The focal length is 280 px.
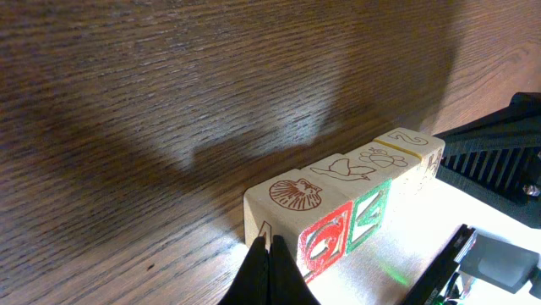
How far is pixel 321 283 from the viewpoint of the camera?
0.612ft

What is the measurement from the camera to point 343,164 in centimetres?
13.0

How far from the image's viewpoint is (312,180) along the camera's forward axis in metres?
0.12

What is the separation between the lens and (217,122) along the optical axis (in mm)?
90

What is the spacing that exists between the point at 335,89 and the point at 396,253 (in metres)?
0.23

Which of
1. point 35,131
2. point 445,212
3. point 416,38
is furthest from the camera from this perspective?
point 445,212

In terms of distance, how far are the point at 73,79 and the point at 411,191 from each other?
0.15 metres

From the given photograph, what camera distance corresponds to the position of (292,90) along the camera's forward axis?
4.18 inches

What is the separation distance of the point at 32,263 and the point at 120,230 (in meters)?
0.02

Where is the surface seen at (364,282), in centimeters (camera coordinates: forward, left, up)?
(24.6, -8.4, -11.7)

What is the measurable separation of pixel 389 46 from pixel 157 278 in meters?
0.15

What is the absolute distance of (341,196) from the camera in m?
0.11

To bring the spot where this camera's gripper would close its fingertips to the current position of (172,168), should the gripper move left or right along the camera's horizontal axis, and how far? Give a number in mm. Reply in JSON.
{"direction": "left", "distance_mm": 30}

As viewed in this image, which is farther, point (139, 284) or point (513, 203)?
point (513, 203)

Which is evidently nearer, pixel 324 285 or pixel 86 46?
pixel 86 46

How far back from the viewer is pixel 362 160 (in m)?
0.14

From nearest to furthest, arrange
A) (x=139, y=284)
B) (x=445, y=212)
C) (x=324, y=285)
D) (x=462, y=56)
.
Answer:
(x=139, y=284), (x=324, y=285), (x=462, y=56), (x=445, y=212)

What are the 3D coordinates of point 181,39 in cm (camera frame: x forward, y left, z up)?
(7.3, 2.4, 3.1)

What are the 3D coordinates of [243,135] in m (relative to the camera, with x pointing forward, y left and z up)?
(0.098, 0.010, 0.006)

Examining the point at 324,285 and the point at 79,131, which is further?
the point at 324,285

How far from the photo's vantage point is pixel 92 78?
0.06 m

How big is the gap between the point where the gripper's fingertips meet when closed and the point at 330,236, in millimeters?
25

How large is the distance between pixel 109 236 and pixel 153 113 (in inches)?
1.51

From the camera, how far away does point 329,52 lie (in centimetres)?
11.2

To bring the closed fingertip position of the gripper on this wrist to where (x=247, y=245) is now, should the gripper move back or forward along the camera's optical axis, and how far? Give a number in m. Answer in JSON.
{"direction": "forward", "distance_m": 0.024}

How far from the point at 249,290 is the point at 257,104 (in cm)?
6.0

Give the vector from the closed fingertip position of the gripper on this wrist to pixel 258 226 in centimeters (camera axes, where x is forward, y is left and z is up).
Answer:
(1.1, 0.4, 0.5)
